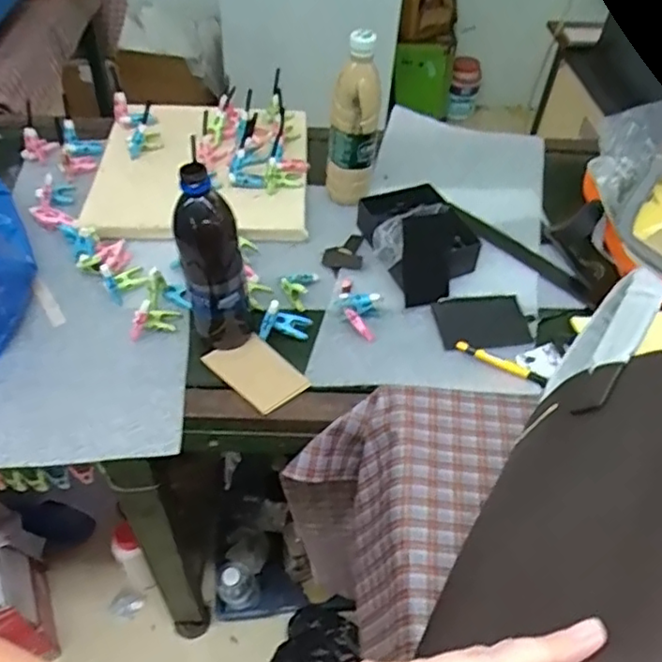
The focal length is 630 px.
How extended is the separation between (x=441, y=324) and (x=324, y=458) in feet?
0.72

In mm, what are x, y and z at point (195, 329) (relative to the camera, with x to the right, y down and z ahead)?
(-157, -2, 727)

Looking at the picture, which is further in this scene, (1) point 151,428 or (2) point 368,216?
(2) point 368,216

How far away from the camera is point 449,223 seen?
0.79 m

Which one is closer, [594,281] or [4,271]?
[4,271]

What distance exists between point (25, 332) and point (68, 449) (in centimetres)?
18.6

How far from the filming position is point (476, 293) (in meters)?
0.80

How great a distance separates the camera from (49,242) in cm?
82.6

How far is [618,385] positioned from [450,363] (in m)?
0.29

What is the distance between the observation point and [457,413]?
0.64 m

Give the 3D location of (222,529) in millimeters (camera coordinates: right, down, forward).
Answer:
(-219, 400, 1269)

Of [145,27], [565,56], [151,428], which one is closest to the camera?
[151,428]

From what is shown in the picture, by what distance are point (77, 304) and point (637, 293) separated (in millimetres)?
615

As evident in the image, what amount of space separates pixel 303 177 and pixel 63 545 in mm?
871

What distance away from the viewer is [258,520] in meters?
1.32

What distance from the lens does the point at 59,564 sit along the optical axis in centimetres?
125.1

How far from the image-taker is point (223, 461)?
1383 mm

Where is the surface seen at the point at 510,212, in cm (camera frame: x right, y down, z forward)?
(28.6, -18.9, 100.2)

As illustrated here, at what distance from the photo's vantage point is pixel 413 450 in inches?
23.85

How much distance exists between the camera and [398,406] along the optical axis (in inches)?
25.29

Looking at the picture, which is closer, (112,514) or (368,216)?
(368,216)

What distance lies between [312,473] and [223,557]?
71.5cm

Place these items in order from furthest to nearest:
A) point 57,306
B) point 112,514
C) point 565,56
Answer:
1. point 565,56
2. point 112,514
3. point 57,306
